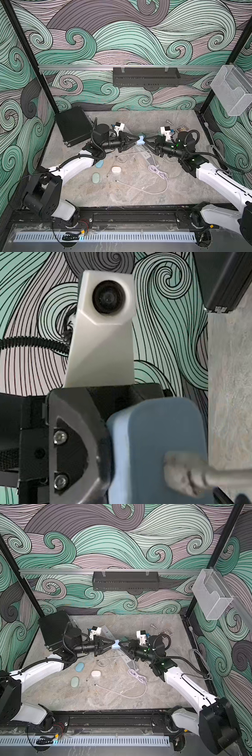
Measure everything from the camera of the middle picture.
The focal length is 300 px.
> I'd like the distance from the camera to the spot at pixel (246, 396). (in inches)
21.1 in
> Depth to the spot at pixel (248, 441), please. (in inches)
20.9 in
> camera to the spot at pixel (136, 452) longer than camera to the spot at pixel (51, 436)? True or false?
false
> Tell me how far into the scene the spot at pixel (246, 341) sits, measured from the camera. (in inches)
21.0 in
